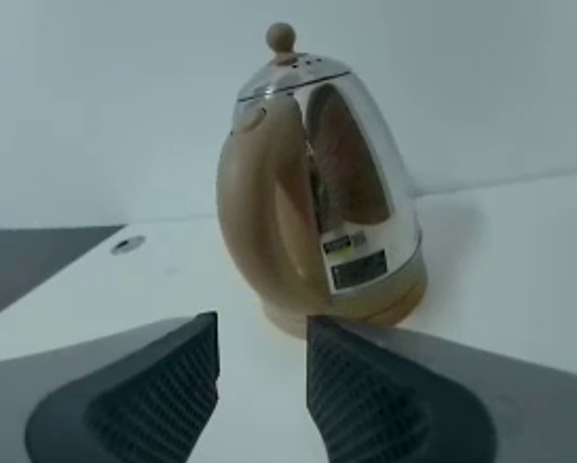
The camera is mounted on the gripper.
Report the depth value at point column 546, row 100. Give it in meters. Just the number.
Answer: 0.301
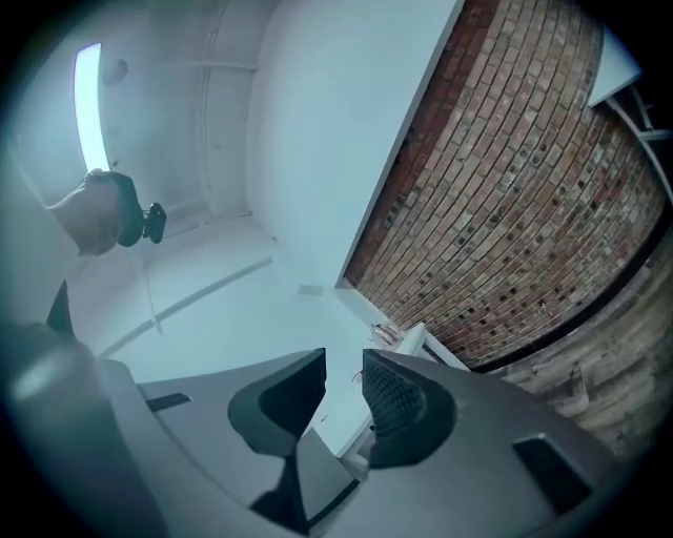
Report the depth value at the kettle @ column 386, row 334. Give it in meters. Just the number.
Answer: 0.898
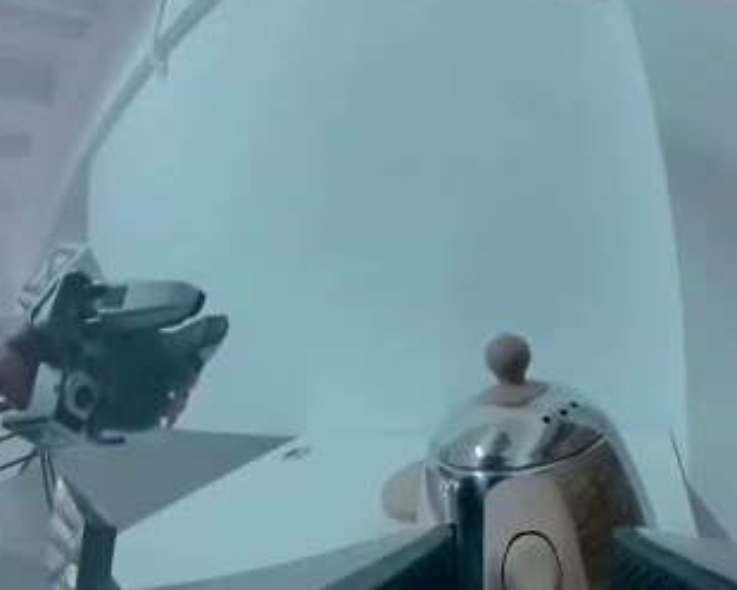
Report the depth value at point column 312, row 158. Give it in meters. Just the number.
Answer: 0.780
